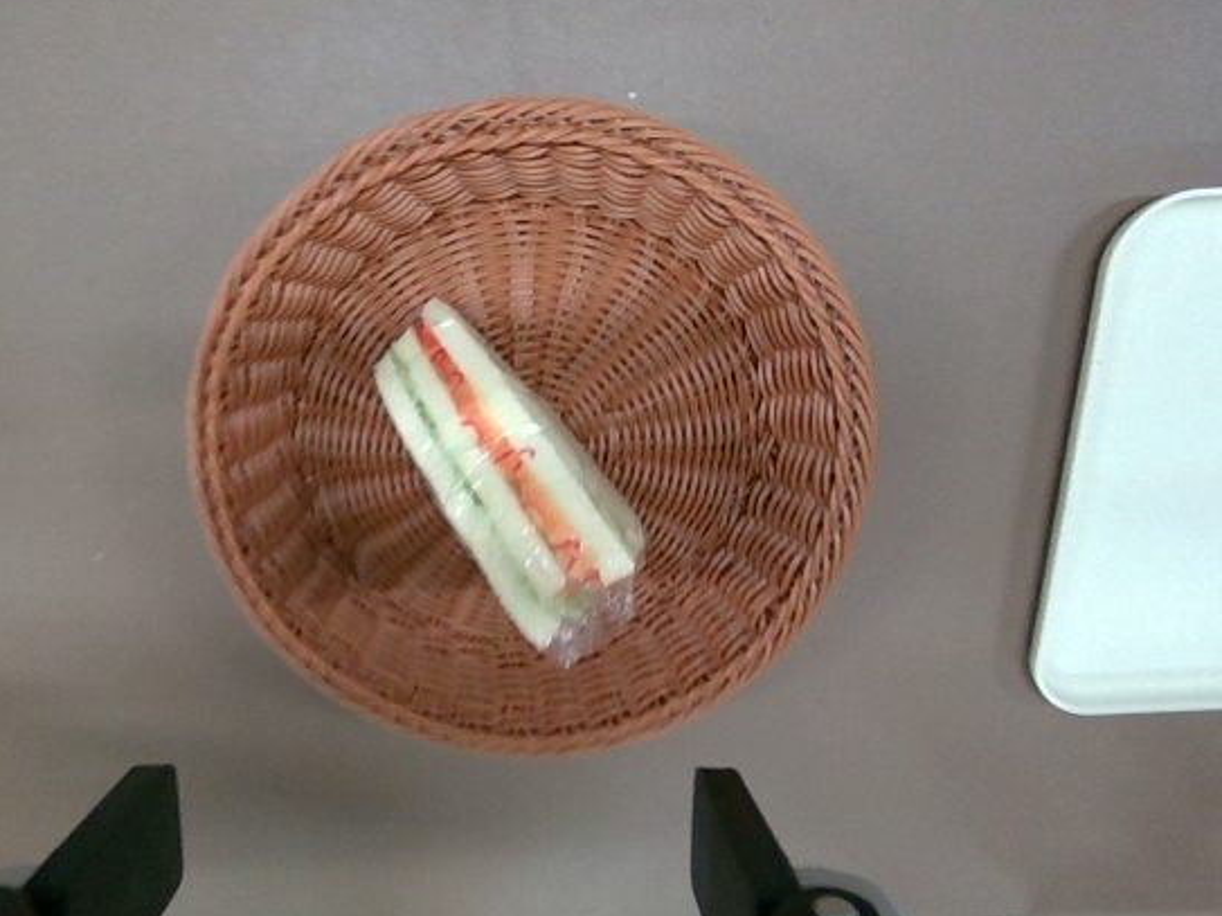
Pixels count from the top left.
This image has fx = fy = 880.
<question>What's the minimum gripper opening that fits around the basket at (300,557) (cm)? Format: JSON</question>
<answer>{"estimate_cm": 28.6}</answer>
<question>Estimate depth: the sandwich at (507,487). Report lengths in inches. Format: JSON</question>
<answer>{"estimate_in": 13.1}</answer>
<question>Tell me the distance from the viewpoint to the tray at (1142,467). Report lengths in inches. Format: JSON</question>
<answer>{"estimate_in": 16.8}</answer>
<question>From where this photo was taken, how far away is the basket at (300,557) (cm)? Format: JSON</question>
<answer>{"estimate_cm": 41.9}</answer>
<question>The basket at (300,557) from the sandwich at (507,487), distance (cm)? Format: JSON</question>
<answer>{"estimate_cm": 13.5}</answer>
